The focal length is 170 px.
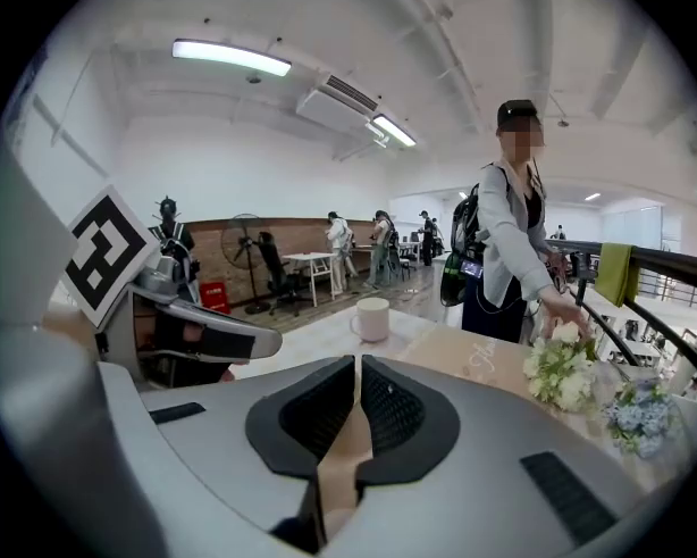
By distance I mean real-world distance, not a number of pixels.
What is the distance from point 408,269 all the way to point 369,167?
2.715m

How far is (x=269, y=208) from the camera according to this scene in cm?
255.2

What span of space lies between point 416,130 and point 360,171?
1.537 metres

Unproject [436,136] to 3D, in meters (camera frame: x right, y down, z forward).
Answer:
(1.919, -3.165, 2.834)

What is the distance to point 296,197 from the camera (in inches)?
110.64

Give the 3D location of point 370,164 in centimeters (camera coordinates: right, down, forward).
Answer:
(52.5, -286.6, 374.9)

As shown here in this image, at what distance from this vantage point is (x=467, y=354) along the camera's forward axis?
0.312 m

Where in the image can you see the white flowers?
(561, 369)

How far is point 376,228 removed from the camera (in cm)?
305.2

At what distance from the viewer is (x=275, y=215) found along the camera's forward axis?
2640mm

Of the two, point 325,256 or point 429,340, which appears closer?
point 429,340

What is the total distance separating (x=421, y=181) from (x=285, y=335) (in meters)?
4.501

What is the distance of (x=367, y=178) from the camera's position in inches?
148.55

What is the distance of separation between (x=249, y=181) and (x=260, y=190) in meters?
0.227

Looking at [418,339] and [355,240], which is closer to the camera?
[418,339]

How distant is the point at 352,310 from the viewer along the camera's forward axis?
0.583 metres

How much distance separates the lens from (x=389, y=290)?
2993mm

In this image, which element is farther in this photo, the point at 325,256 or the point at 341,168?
the point at 341,168
